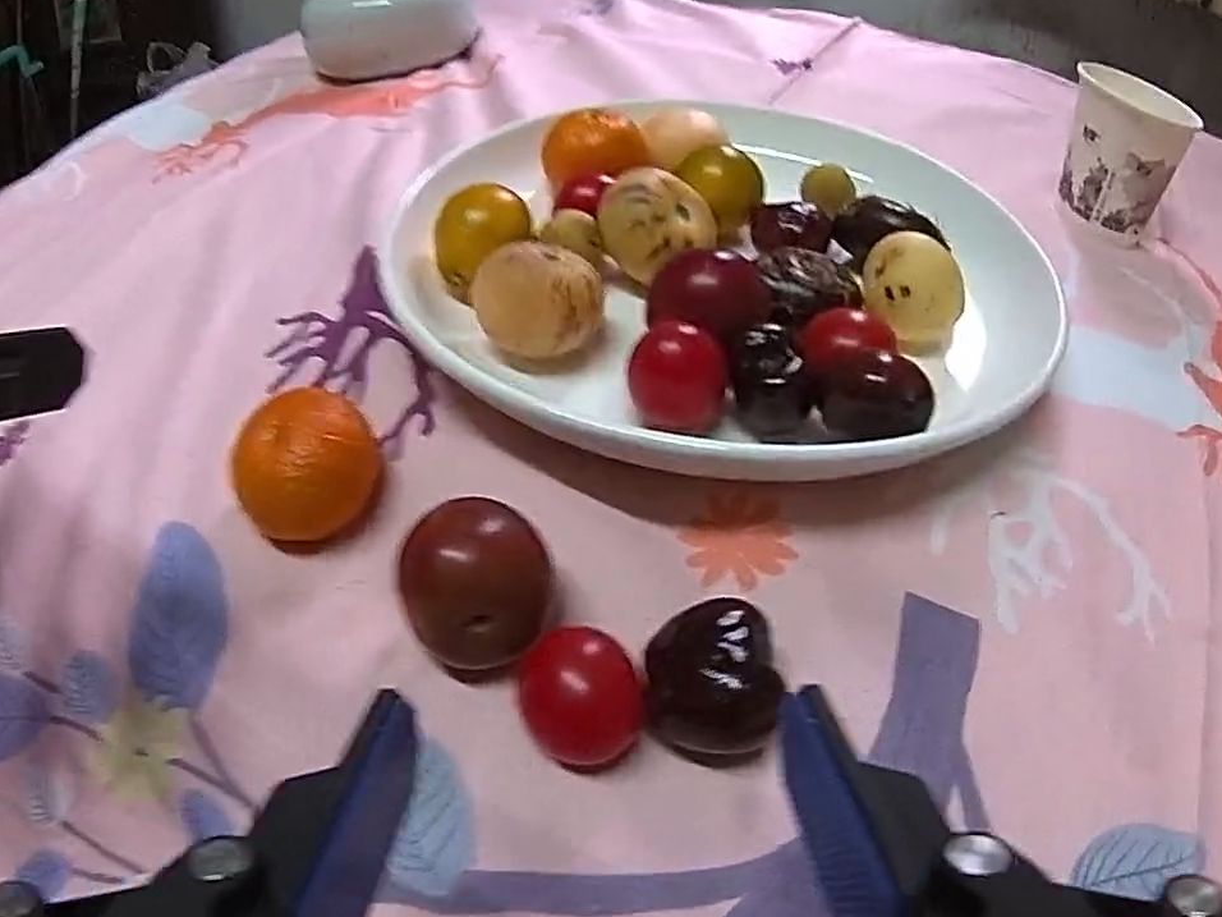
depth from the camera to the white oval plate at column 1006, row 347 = 24.9 cm
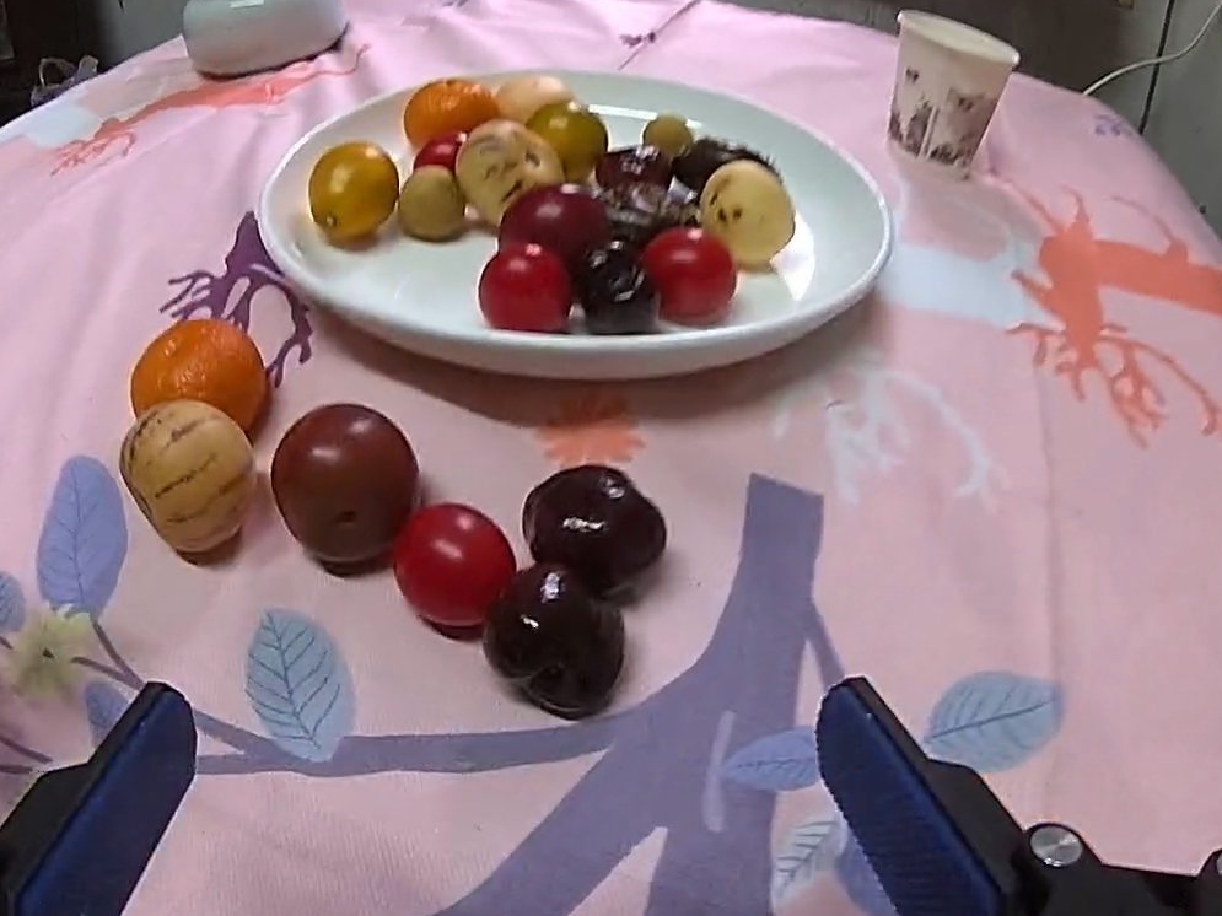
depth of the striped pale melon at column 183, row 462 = 18.3 cm
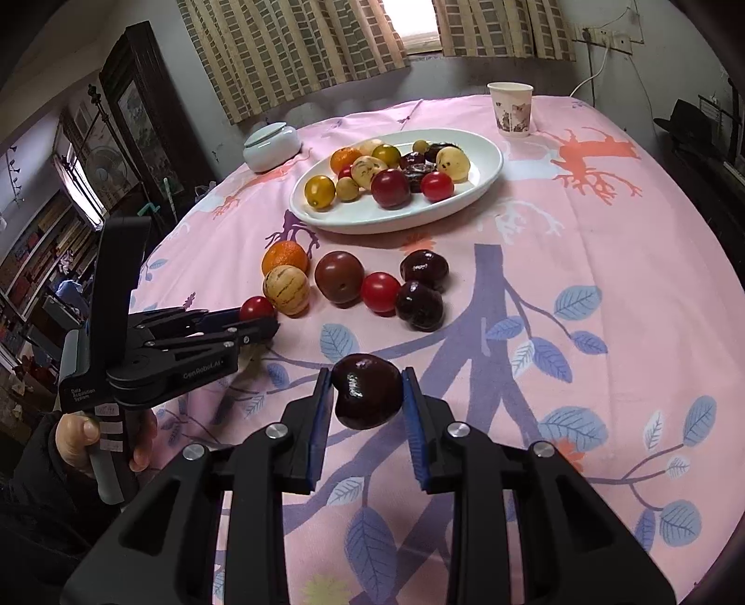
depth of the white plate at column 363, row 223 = 23.4 cm
